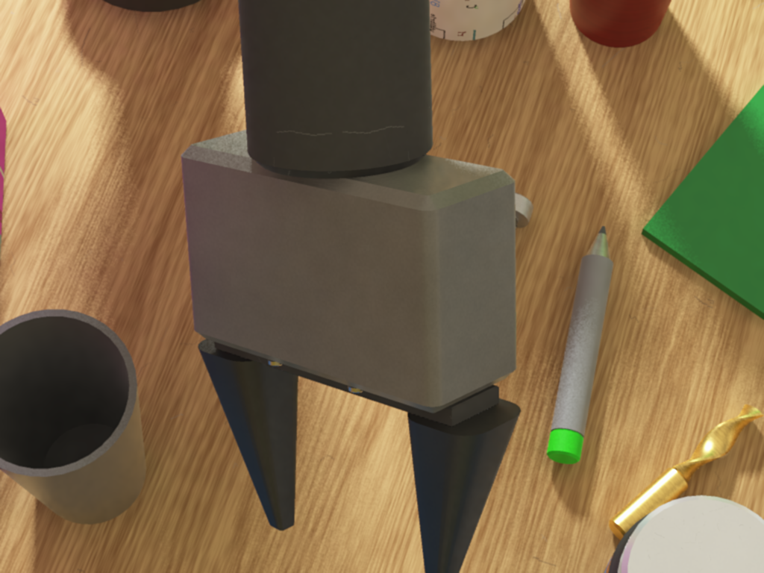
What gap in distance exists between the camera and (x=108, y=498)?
0.674 m

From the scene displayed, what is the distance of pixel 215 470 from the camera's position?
71.8cm

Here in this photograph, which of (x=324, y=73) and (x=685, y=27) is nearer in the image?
(x=324, y=73)

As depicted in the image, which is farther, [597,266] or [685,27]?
[685,27]

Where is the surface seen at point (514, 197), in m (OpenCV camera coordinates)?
(0.037, -0.025, 0.461)

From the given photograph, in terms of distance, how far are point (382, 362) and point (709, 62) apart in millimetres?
398

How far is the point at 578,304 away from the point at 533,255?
38 mm

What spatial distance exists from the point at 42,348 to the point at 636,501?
0.258 m

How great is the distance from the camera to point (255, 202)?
1.578 ft

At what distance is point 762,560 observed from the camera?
582 millimetres

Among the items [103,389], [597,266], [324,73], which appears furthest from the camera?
[597,266]

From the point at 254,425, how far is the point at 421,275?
10.9cm

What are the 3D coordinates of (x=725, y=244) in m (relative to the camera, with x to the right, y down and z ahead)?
(0.159, -0.019, 0.755)

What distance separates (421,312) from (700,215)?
0.346 metres

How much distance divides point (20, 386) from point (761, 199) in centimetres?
34.9

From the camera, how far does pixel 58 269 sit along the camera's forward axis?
757mm

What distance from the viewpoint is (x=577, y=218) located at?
0.767 metres

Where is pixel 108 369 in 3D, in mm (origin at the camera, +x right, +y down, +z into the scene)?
(-111, 34, 664)

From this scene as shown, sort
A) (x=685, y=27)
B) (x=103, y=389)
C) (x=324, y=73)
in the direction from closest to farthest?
(x=324, y=73) → (x=103, y=389) → (x=685, y=27)

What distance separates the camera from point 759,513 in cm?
71.0

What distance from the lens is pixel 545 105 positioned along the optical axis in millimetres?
792

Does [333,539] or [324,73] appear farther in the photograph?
[333,539]

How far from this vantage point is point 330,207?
460 mm
